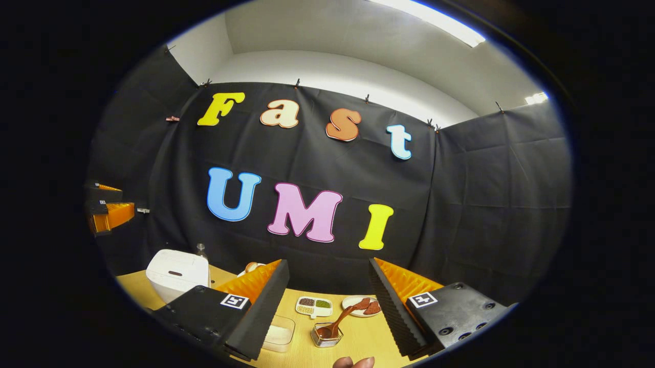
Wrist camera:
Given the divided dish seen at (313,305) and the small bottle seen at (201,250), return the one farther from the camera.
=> The divided dish.
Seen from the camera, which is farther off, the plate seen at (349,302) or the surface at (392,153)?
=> The surface at (392,153).
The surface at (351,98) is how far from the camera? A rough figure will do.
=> 103 cm.
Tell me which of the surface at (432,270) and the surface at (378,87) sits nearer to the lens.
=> The surface at (432,270).
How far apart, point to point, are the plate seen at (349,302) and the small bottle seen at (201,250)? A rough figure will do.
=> 71 cm.
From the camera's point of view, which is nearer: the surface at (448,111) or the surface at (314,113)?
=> The surface at (314,113).
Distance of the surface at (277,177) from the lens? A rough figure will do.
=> 85 cm.
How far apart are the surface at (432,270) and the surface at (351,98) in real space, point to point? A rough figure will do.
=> 140 cm.
